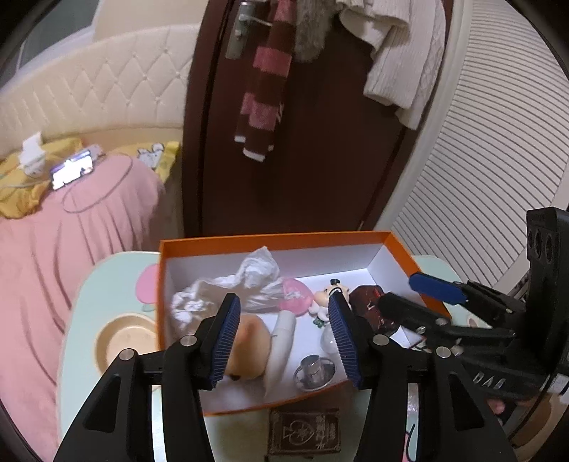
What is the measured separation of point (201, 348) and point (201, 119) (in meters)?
0.659

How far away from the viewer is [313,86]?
52.9 cm

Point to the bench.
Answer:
(75, 320)

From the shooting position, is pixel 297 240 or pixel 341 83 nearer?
pixel 297 240

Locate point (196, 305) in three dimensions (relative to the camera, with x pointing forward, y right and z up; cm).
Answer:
(14.3, -6.3, -4.5)

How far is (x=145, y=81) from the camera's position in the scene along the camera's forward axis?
0.421 m

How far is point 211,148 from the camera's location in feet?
2.061

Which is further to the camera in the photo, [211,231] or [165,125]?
[211,231]

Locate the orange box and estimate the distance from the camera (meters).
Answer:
[270,238], 0.189 meters

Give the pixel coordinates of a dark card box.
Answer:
(304,435)

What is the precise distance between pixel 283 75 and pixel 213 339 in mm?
582

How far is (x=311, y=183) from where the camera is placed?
30.10 inches

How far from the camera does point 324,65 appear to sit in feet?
1.580

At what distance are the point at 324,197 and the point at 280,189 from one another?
175 millimetres

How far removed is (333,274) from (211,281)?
0.516 ft

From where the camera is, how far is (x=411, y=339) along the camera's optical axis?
0.671ft

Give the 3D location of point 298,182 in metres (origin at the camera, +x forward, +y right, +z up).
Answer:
(0.755, 0.050, 0.210)

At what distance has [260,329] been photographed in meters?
0.164

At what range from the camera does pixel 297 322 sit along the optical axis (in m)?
0.198

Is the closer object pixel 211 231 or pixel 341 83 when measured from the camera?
pixel 341 83
